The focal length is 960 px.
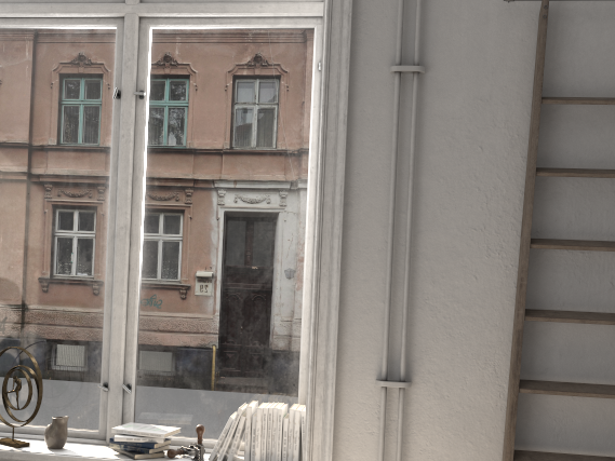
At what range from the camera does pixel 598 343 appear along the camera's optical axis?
3.50 metres

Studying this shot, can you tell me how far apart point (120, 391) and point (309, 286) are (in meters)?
0.95

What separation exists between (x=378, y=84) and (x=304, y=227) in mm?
793

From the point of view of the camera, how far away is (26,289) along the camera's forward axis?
4263 millimetres

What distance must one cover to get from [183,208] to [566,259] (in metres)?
1.64

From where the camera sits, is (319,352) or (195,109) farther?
(195,109)

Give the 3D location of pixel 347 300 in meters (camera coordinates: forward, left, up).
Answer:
(3.60, -0.15, -0.26)

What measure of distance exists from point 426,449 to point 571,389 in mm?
561

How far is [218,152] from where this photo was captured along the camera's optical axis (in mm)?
4195

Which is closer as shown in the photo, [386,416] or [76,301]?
[386,416]

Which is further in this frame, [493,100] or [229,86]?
[229,86]

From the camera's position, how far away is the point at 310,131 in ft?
13.6

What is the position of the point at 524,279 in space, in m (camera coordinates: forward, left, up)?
(3.44, -0.76, -0.17)

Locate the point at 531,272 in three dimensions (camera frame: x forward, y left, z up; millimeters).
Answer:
(3539, -808, -155)

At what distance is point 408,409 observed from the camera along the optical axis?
3.56 metres

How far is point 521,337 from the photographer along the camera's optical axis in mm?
3427

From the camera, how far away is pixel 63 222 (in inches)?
168

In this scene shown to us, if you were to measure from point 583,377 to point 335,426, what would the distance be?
0.91 metres

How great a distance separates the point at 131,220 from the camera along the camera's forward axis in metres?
4.21

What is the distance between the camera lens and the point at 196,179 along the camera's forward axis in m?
4.20

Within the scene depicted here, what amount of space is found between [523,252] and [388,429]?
0.82m
